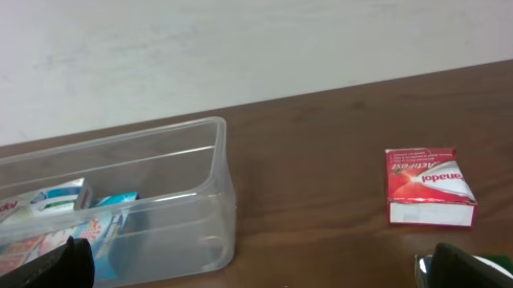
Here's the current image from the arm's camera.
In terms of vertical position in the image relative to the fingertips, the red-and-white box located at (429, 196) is further up.
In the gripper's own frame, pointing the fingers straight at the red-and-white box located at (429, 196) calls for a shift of 146 millimeters right and 92 millimeters down.
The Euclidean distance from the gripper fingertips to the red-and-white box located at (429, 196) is 248 millimeters.
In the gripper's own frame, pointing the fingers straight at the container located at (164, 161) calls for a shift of 107 millimeters left and 102 millimeters down.
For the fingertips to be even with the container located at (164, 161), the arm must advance 260 millimeters.
